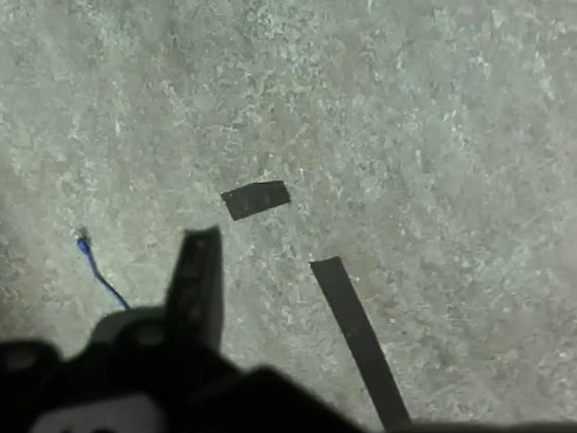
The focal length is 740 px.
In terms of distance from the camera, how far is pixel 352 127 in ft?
3.459

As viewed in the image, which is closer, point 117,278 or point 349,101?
point 349,101

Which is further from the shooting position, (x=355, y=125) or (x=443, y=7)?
(x=355, y=125)

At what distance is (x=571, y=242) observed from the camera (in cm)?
109.6

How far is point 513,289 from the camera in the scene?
1.148 metres

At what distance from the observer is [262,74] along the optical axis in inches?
40.70

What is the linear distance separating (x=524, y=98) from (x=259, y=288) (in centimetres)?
50.5

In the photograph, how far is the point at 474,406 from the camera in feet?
4.161

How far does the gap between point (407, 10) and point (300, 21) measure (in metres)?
0.143

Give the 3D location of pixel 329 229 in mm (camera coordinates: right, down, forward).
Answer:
(63, 18, 1139)

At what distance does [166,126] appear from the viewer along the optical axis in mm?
1093

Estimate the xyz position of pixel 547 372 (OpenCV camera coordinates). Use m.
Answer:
(0.413, 0.247, 1.214)

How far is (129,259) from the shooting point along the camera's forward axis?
1215 millimetres

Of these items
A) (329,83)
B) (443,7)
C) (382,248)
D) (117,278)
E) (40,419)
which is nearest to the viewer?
(40,419)

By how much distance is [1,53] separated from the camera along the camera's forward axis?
1.072 metres

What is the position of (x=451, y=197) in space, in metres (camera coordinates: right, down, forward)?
(0.238, -0.028, 1.088)

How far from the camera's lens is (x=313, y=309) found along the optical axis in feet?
3.990

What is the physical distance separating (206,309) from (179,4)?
936 mm

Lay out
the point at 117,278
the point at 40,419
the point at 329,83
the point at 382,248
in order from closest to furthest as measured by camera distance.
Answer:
the point at 40,419, the point at 329,83, the point at 382,248, the point at 117,278

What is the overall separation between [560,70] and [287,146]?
387 mm

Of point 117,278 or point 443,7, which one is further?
point 117,278

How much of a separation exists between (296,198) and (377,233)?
0.438 feet

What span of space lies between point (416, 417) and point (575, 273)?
0.378 m
